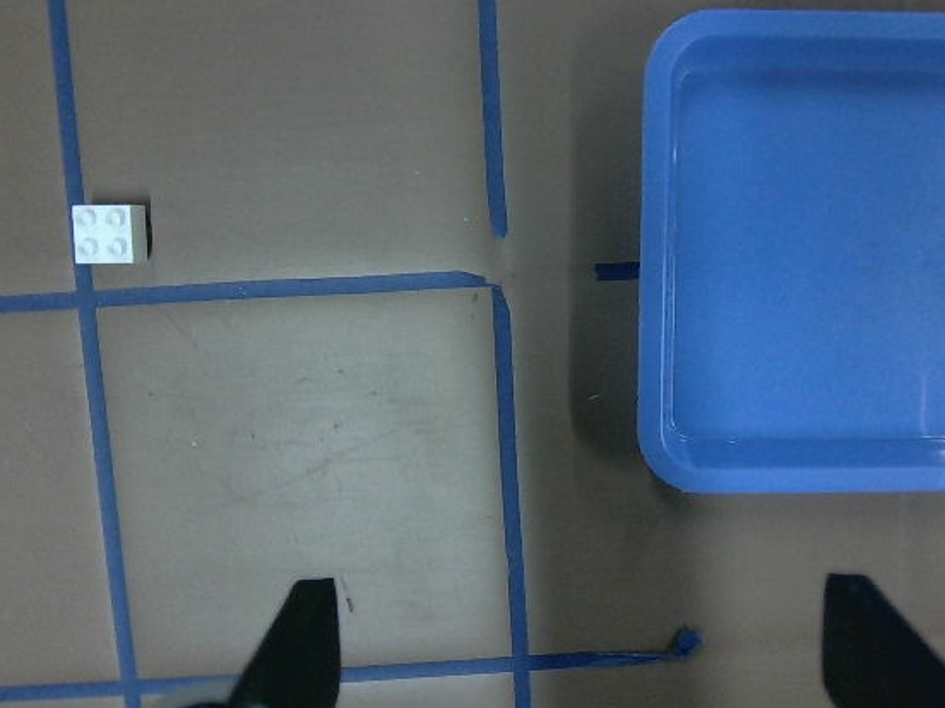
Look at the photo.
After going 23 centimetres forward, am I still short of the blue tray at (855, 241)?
yes
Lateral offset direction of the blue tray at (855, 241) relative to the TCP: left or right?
right
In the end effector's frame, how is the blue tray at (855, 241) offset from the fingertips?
18.2 centimetres right / 5.9 centimetres up / 31.2 centimetres forward
